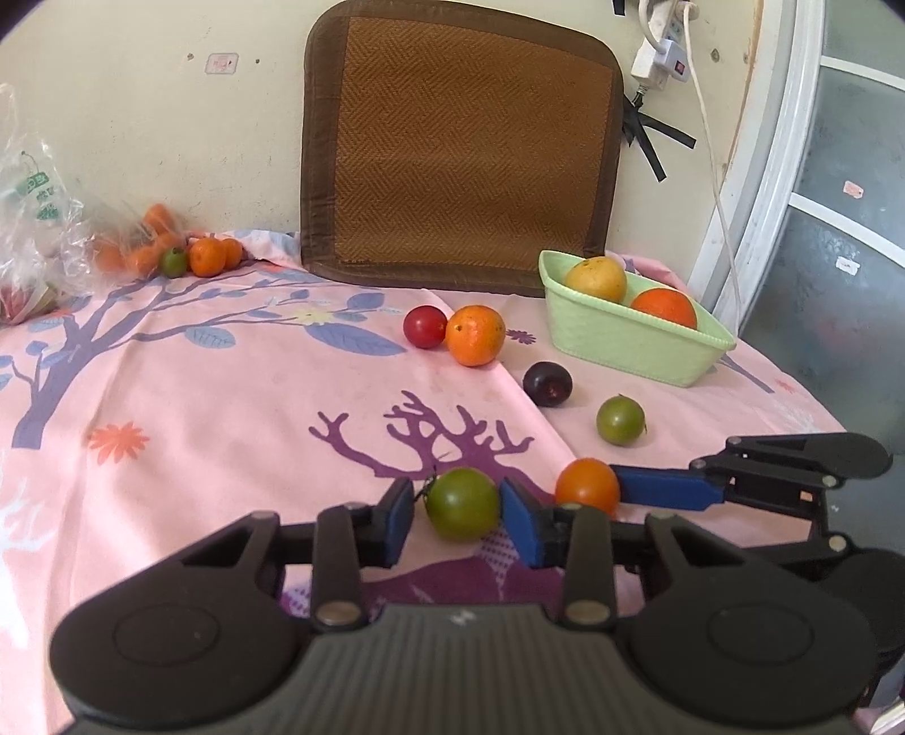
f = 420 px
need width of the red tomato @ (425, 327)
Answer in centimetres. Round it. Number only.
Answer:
3
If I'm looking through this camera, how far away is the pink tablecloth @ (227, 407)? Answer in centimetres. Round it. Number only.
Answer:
19
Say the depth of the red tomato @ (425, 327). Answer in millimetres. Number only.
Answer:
270
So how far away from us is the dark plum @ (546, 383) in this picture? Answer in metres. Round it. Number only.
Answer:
0.24
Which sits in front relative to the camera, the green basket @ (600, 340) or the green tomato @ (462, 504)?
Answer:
green tomato
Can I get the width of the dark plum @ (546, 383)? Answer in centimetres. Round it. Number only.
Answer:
3
